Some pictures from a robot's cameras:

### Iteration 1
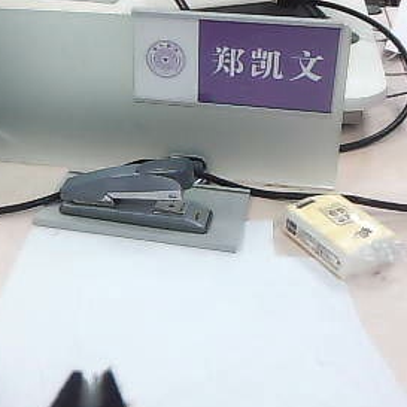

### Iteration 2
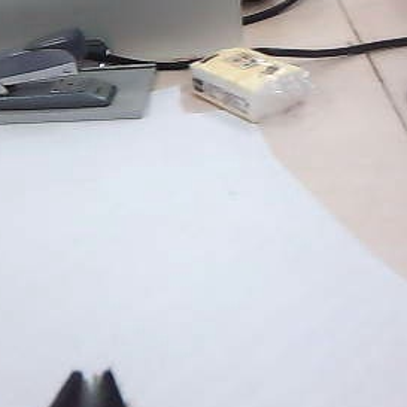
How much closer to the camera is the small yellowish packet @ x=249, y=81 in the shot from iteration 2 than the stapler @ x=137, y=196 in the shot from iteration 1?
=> 10 cm.
